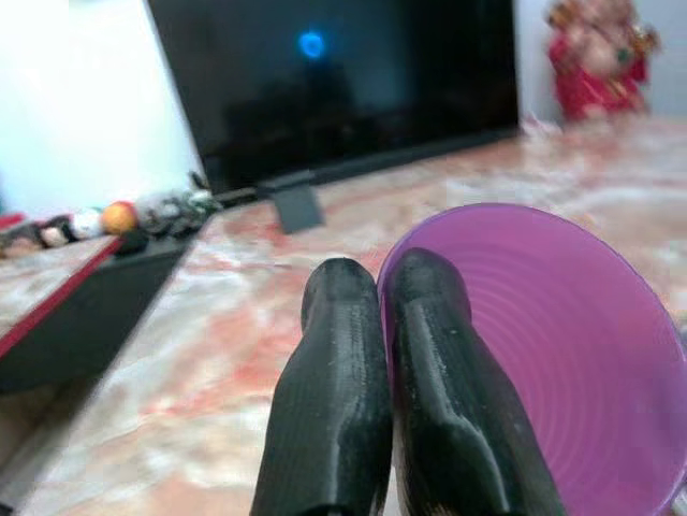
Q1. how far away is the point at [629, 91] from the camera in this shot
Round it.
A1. 134 cm

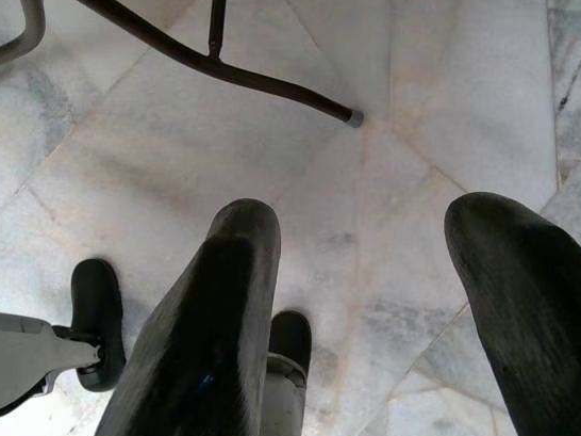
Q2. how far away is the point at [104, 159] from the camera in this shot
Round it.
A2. 67 cm

